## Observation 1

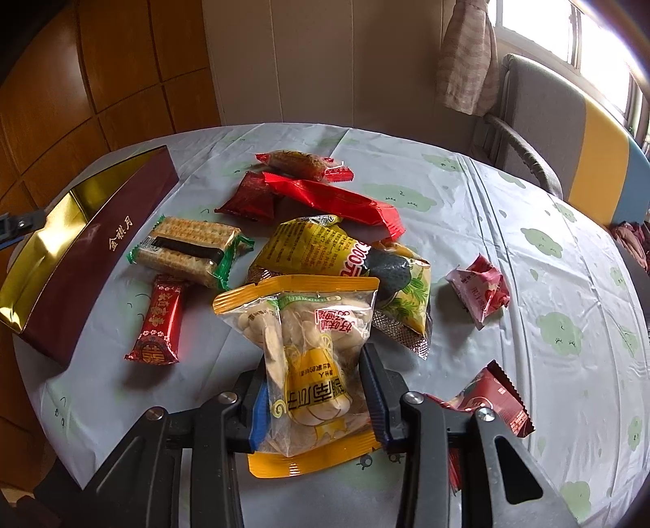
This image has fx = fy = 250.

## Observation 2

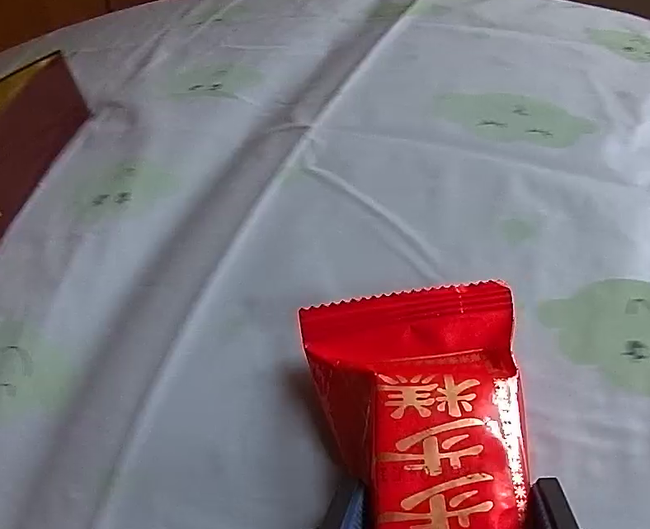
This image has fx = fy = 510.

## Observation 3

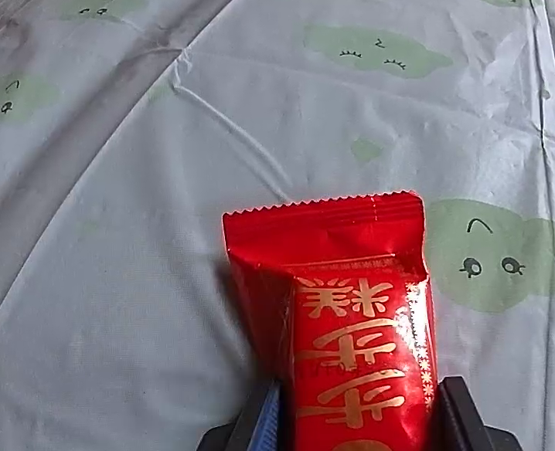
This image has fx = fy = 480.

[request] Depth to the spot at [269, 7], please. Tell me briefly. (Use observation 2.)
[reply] 36.8 centimeters or so.
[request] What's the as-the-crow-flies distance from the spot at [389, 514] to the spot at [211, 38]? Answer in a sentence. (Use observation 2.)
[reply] My estimate is 34.9 centimeters.
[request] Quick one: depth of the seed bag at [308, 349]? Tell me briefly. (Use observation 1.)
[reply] Somewhere near 9.8 centimeters.
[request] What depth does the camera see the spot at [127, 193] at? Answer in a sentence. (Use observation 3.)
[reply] It's about 16.8 centimeters away.
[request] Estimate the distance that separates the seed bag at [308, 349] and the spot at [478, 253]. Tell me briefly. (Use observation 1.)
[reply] Approximately 17.2 centimeters.
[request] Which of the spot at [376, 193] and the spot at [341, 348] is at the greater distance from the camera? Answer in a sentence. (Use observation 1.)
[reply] The spot at [376, 193] is the farther one.
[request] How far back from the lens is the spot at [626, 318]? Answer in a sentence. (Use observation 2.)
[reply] Its depth is about 14.1 centimeters.
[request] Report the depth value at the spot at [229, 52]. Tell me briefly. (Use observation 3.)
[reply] Around 22.2 centimeters.
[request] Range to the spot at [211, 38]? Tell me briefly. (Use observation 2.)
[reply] Roughly 34.8 centimeters.
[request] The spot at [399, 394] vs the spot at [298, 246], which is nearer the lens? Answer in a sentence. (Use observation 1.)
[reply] The spot at [399, 394] sits closer.
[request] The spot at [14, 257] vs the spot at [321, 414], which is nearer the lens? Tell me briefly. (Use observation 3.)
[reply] Should be the spot at [321, 414].
